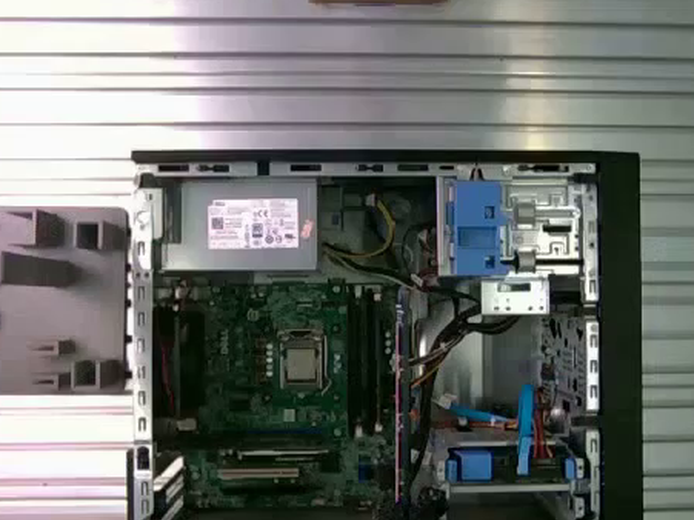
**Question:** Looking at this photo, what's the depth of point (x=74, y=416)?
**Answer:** around 248 millimeters

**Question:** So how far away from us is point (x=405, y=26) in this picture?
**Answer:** around 264 millimeters

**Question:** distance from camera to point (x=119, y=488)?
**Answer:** around 244 millimeters

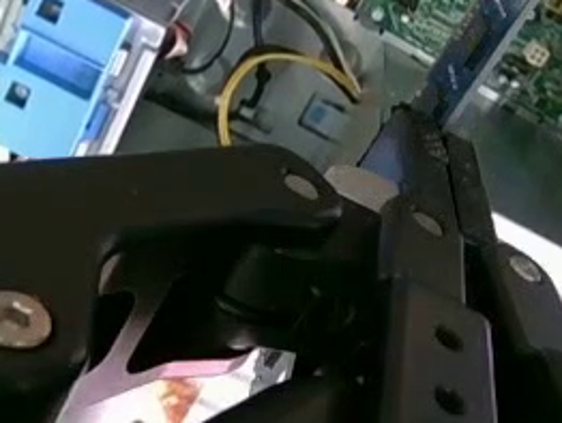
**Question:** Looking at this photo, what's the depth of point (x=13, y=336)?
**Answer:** around 76 millimeters

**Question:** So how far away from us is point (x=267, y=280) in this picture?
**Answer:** around 111 millimeters

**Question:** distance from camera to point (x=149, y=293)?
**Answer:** around 103 millimeters

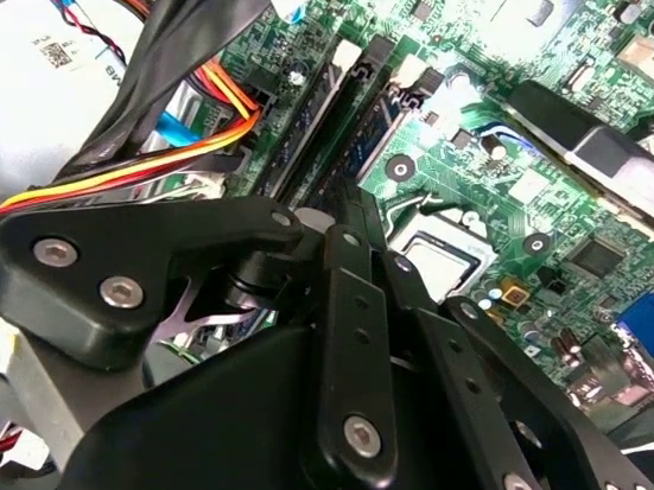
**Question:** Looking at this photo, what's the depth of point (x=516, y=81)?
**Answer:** around 173 millimeters

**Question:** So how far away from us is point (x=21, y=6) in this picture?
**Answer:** around 168 millimeters

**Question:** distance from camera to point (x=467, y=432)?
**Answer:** around 76 millimeters

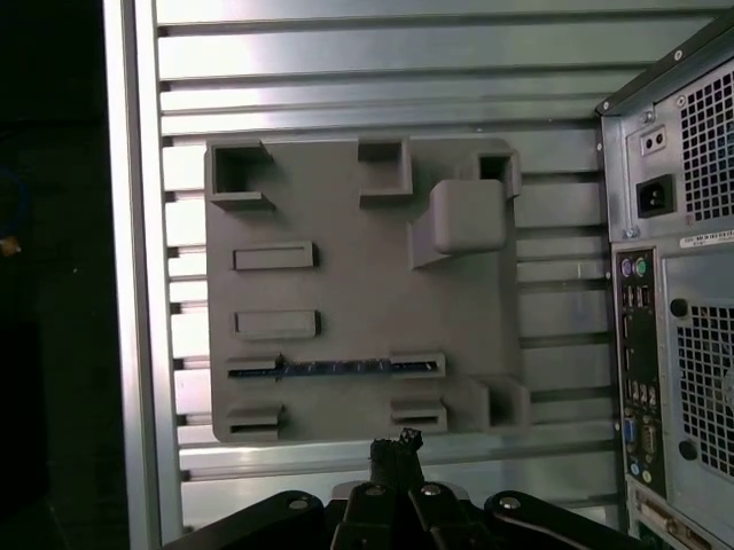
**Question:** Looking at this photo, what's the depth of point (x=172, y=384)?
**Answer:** around 321 millimeters

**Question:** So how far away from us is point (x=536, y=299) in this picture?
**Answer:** around 329 millimeters

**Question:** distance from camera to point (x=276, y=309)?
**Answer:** around 316 millimeters

